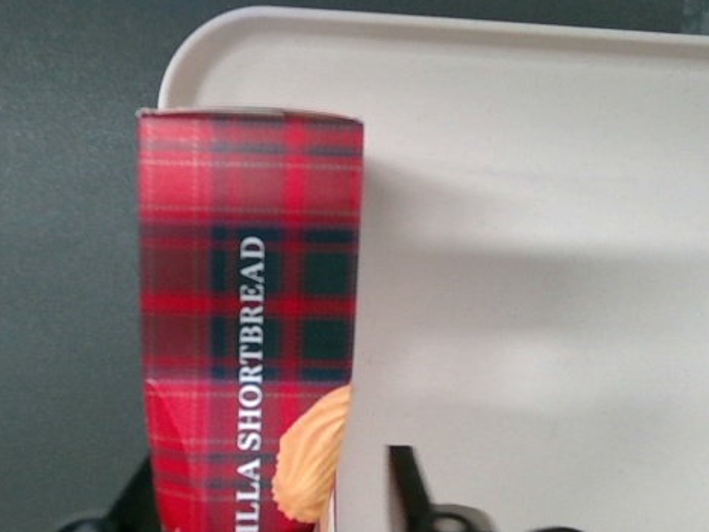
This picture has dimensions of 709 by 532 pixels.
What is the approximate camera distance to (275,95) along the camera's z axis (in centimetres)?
20.7

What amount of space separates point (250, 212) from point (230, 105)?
0.118 metres

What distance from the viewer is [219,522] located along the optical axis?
0.340ft

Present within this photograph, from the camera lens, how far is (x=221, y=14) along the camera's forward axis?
0.672 ft

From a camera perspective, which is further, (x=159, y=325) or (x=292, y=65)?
(x=292, y=65)

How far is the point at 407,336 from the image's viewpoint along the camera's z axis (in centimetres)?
22.2

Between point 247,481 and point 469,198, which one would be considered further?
point 469,198

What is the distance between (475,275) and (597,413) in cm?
7.5

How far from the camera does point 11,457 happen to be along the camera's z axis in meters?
0.212

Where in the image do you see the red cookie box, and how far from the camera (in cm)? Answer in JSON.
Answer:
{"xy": [250, 361], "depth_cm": 10.4}

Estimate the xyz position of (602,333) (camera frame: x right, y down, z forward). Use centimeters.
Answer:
(9.5, 2.6, 23.0)

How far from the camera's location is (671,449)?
9.40 inches

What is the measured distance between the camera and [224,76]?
0.669 ft

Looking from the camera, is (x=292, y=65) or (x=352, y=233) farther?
(x=292, y=65)

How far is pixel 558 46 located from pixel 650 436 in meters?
0.154

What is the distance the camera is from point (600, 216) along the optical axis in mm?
225

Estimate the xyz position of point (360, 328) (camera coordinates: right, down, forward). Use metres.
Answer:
(0.002, 0.024, 0.220)

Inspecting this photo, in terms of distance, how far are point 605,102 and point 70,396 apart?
226 millimetres
